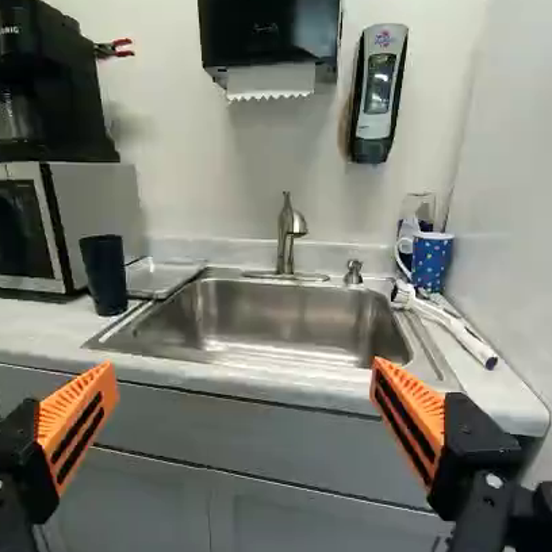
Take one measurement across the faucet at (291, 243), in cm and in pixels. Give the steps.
True size ≈ 19.1 cm
Opposite edges: (290, 276), (293, 209)
Size in pixels = √((293 − 290)² + (276 − 209)²) = 67 px
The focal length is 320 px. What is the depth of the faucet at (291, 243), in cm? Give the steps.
Depth = focal length × true size / size in pixels = 320 × 19.1 / 67 = 91.2 cm
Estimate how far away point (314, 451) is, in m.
0.512
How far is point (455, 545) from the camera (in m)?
0.087
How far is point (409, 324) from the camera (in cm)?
66.3
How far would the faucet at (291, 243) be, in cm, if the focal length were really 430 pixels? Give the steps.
Depth = focal length × true size / size in pixels = 430 × 19.1 / 67 = 122.6 cm
